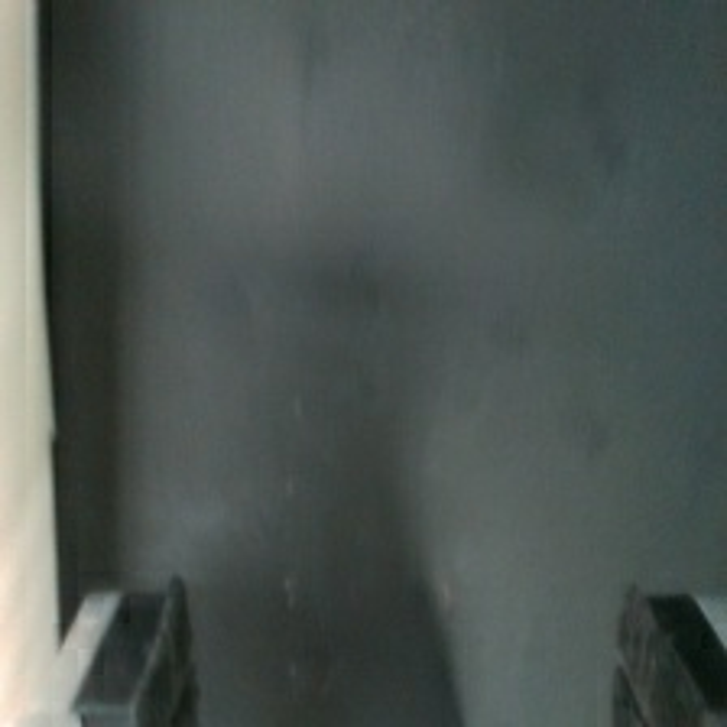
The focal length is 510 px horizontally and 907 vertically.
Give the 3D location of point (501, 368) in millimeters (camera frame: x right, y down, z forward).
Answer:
(32, 1, 123)

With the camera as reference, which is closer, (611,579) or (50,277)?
(50,277)

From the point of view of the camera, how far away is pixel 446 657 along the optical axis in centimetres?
14.0

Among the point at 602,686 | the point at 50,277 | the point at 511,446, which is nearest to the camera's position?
the point at 50,277

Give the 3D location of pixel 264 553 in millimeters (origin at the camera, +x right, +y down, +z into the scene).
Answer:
(-26, 27, 126)

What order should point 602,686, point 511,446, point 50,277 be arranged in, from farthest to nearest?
1. point 602,686
2. point 511,446
3. point 50,277

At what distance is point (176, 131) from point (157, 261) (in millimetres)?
16

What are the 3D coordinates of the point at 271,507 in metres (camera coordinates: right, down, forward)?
(-0.024, 0.020, 0.124)

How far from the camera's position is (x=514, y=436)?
0.418 feet

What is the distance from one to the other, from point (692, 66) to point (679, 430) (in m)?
0.052

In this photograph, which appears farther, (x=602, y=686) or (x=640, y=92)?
(x=602, y=686)

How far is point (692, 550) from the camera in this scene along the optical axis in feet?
0.467

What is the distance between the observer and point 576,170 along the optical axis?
0.114m

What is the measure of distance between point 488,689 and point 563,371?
56 millimetres

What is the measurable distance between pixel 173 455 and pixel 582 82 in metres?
0.102

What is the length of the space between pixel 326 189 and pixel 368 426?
1.32 inches

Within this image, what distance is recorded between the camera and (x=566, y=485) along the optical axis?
13.3 centimetres

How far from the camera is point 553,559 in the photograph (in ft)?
0.451

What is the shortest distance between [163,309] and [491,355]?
74 millimetres

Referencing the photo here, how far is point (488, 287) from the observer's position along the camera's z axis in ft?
0.386

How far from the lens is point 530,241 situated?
0.382ft

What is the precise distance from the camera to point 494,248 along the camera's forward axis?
0.380ft
